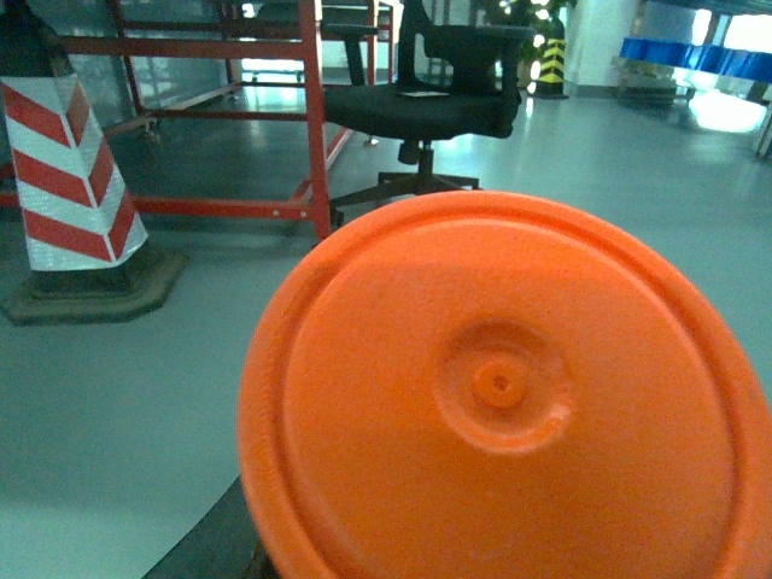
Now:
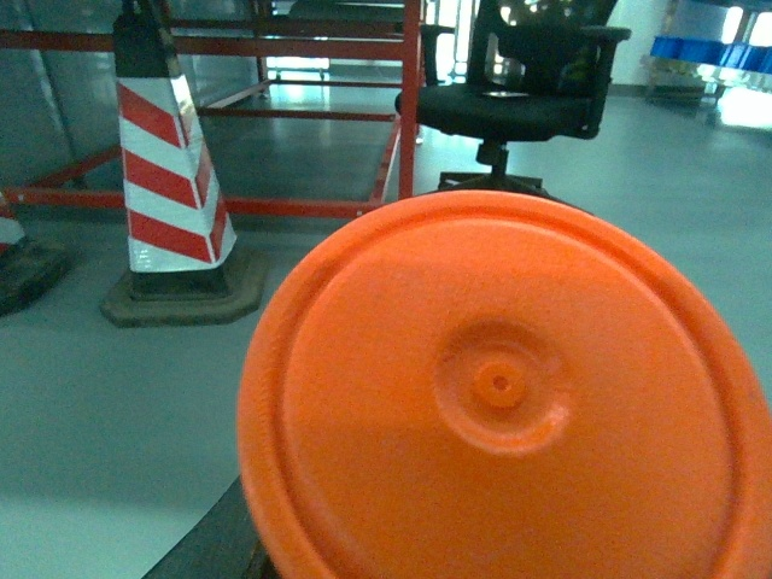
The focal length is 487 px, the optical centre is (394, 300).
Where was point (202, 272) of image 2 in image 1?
[102, 270]
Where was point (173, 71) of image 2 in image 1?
[58, 72]
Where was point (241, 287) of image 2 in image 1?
[146, 285]
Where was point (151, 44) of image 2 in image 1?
[32, 43]
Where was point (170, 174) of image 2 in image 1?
[62, 173]
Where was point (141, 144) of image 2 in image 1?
[31, 144]
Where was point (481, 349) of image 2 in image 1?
moved
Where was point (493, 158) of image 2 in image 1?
[414, 158]
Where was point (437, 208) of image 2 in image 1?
moved
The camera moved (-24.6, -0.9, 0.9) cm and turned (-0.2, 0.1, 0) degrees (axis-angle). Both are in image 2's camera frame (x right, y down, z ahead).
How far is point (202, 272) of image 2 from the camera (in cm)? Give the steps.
In image 1: (102, 270)
Lens distortion: small
Corrected for the turn = (102, 270) rotated by (0.2, -0.1, 0) degrees = (101, 268)
Disparity in x = 101 - 202 = -101 px
Pixels from centre = 101 - 394 = -293 px
Depth = (focal length * move right - pixels from centre * move ahead) / disparity = (487 * (-24.6) - (-293) * 0.9) / (-101) = (-11980.2 - (-263.7)) / (-101) = -11716.5 / (-101) = 116.0 cm
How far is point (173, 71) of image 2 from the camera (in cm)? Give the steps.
In image 1: (58, 72)
Lens distortion: small
Corrected for the turn = (58, 72) rotated by (0.2, -0.1, 0) degrees = (56, 70)
Disparity in x = 56 - 173 = -117 px
Pixels from centre = 56 - 394 = -338 px
Depth = (focal length * move right - pixels from centre * move ahead) / disparity = (487 * (-24.6) - (-338) * 0.9) / (-117) = (-11980.2 - (-304.2)) / (-117) = -11676 / (-117) = 99.8 cm
